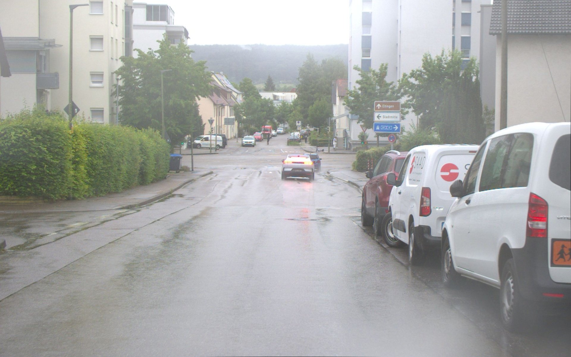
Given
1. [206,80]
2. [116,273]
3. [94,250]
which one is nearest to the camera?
[116,273]

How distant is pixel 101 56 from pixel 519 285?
70716mm

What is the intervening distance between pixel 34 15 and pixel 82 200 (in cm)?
4635

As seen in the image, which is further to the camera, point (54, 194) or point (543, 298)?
point (54, 194)

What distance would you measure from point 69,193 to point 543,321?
24.1 meters

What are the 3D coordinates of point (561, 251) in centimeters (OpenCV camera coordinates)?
(231, 64, 850)

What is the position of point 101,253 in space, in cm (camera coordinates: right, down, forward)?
(-290, 124, 1623)

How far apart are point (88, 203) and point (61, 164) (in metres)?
1.41

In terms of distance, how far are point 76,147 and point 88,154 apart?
1.43 metres

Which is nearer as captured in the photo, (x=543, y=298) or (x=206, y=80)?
(x=543, y=298)

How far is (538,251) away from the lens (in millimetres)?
8521

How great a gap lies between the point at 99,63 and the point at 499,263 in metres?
70.1

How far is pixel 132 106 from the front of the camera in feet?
254

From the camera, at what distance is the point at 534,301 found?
852 centimetres

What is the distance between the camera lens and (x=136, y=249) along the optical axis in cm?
1673

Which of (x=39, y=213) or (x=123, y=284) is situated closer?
(x=123, y=284)

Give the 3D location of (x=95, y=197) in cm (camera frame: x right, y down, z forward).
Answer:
(-612, 73, 3311)

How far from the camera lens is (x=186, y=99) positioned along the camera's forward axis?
75477mm

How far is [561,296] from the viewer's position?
8445 millimetres

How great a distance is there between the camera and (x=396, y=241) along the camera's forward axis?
700 inches

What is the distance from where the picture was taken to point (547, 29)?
47294 mm

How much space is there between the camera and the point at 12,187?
2906cm

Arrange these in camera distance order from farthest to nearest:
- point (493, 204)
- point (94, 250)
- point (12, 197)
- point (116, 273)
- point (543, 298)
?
point (12, 197)
point (94, 250)
point (116, 273)
point (493, 204)
point (543, 298)
